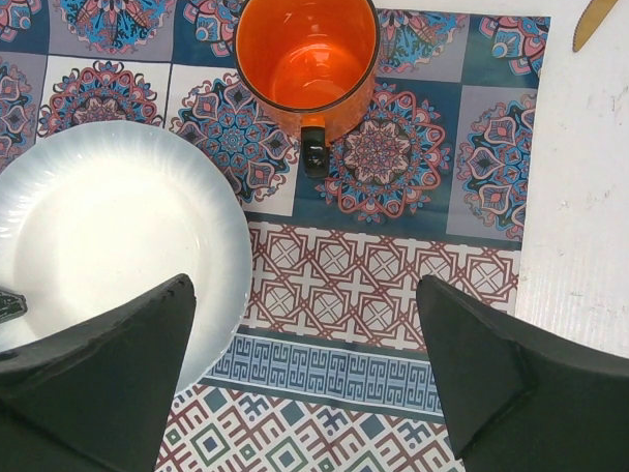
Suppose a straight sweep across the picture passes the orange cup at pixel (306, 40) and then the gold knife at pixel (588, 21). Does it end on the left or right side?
Right
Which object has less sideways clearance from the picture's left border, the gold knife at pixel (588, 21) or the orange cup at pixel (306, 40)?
The orange cup
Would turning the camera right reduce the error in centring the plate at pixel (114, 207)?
No
